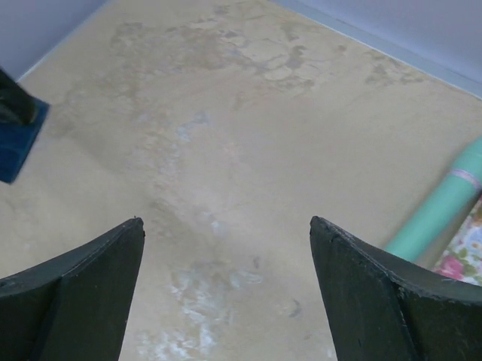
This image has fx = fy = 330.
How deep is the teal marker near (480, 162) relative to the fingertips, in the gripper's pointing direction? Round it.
About 18 cm, forward only.

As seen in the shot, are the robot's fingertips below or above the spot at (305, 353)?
In the shot, the robot's fingertips are above the spot at (305, 353).

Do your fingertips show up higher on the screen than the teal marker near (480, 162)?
No.

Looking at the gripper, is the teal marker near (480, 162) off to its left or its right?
I'm going with right.

